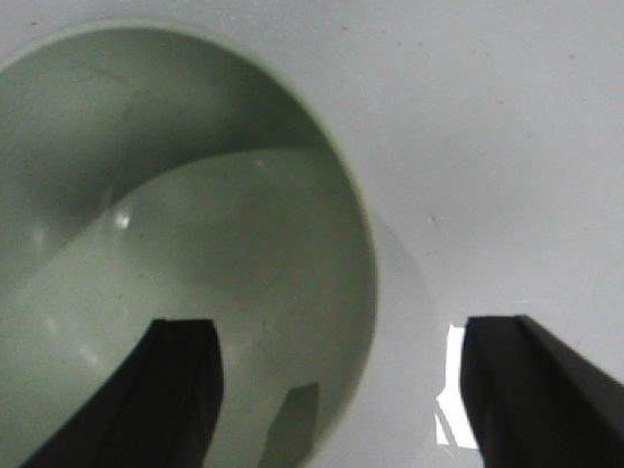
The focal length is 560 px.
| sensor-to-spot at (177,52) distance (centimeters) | 16.7 |
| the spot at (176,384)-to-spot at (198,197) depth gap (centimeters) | 11.9 |
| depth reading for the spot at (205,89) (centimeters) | 18.0 |
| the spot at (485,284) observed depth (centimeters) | 20.2 |
